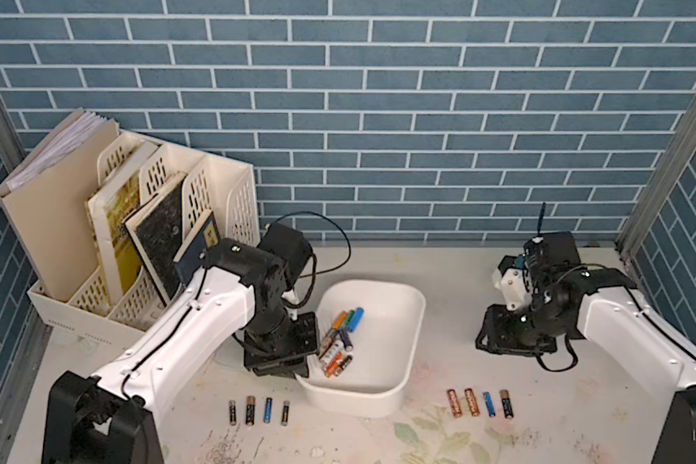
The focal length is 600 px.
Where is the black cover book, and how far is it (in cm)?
(155, 229), 99.5 cm
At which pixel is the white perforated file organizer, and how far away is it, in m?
(116, 291), 1.056 m
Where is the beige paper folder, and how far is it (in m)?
(46, 197), 0.912 m
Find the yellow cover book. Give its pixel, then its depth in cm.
(107, 210), 91.6 cm
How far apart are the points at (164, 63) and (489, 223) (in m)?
0.695
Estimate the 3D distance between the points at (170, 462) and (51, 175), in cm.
47.5
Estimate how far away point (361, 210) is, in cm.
123.9
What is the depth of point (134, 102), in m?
1.022
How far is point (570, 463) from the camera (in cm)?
94.8
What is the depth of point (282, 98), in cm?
101.4
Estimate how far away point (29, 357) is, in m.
1.105
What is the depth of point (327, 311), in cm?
97.2
